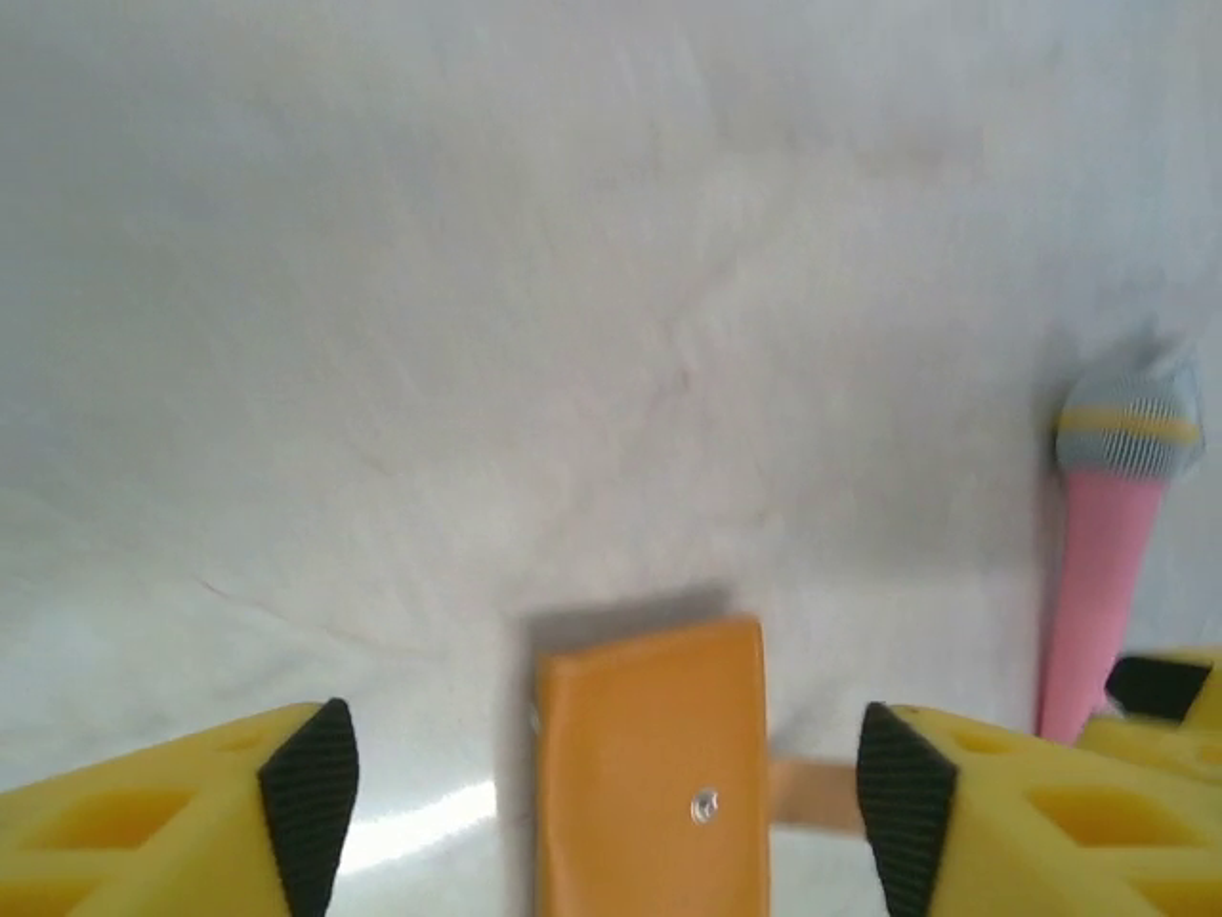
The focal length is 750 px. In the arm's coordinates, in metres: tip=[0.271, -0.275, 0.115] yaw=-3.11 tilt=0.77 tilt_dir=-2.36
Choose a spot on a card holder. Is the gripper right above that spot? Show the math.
Card holder: pixel (650, 767)
Spot straight below the gripper: (355, 628)
Gap right in the image ≈ 0.076 m
Gap up in the image ≈ -0.042 m
Image right, in the arm's axes = (cos(yaw), sin(yaw)) = (cos(-3.11), sin(-3.11)) = (-1.000, -0.032)
Image up, in the arm's axes = (-sin(yaw), cos(yaw)) = (0.032, -1.000)
Move = gap right × image right + gap up × image up = 0.076 × (-1.000, -0.032) + (-0.042) × (0.032, -1.000) = (-0.077, 0.040) m
Goal = tip + move = (0.271, -0.275) + (-0.077, 0.040) = (0.194, -0.235) m
Distance to move = √((-0.077)² + 0.040²) = 0.087 m
Lined up (within 0.02 m)? 0.087 ≥ 0.02, so no
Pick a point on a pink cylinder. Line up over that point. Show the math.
Pink cylinder: pixel (1108, 595)
Spot straight below the gripper: (355, 628)
Gap right in the image ≈ 0.313 m
Gap up in the image ≈ -0.014 m (measured in the arm's xy plane; from this camera angle, the point appears above the landing spot)
Image right, in the arm's axes = (cos(yaw), sin(yaw)) = (cos(-3.11), sin(-3.11)) = (-1.000, -0.032)
Image up, in the arm's axes = (-sin(yaw), cos(yaw)) = (0.032, -1.000)
Move = gap right × image right + gap up × image up = 0.313 × (-1.000, -0.032) + (-0.014) × (0.032, -1.000) = (-0.313, 0.004) m
Goal = tip + move = (0.271, -0.275) + (-0.313, 0.004) = (-0.042, -0.271) m
Distance to move = √((-0.313)² + 0.004²) = 0.313 m
Already lined up (within 0.02 m)? 0.313 ≥ 0.02, so no
